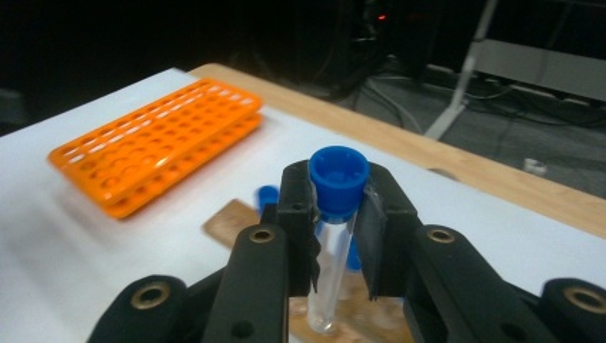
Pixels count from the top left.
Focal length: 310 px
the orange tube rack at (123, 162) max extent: 24.0 cm
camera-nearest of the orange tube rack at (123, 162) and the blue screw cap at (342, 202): the blue screw cap
